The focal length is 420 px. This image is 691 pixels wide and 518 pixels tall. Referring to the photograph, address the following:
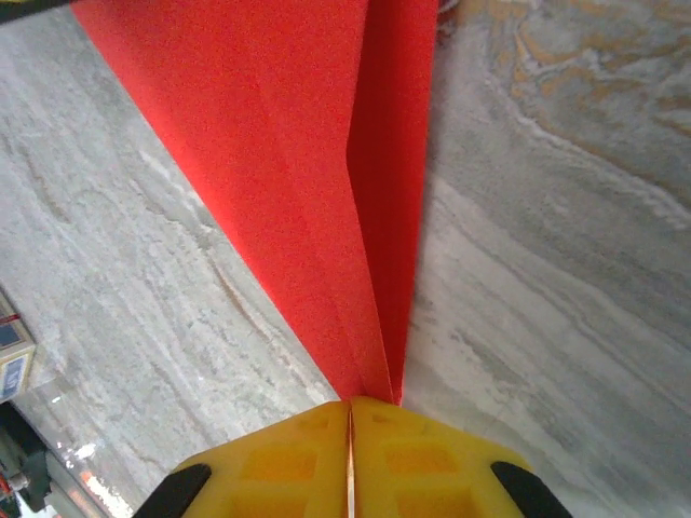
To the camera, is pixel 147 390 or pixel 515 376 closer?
pixel 515 376

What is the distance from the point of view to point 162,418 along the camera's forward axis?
6.10 inches

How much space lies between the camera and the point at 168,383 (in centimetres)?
14.4

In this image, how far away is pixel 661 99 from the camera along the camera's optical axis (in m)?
0.05

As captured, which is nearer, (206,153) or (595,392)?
(595,392)

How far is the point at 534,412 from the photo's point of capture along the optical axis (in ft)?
0.24

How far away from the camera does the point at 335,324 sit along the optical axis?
9.2 centimetres

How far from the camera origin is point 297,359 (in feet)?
0.34

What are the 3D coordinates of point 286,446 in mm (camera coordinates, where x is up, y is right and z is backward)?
(-32, -10, -71)

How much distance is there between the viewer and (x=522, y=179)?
0.211 ft

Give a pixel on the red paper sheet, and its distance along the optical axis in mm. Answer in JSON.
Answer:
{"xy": [313, 152], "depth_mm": 82}

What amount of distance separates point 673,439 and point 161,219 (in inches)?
4.79

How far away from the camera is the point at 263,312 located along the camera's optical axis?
0.348 ft

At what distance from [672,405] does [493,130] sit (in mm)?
49

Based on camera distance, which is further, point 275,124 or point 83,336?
point 83,336

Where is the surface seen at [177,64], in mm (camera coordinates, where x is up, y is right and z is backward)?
(44, -39, -95)

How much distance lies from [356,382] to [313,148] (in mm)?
51

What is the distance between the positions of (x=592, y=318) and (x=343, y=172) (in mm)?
48
